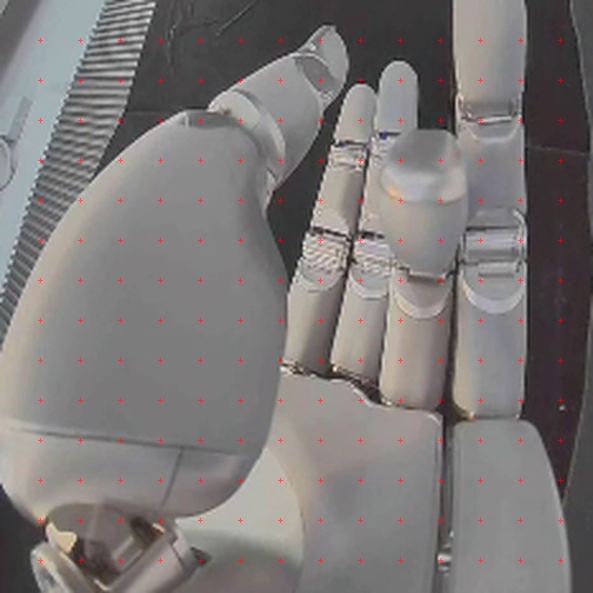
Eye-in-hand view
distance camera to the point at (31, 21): 46.8 inches.
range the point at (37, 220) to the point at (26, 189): 6.3 inches.
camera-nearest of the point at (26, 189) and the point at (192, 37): The point at (192, 37).
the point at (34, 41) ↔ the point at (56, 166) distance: 27.7 inches.
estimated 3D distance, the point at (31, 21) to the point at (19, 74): 11.3 inches.
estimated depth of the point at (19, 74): 46.1 inches.
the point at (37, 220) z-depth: 42.6 inches.
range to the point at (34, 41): 45.8 inches.
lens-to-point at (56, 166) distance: 42.3 inches.
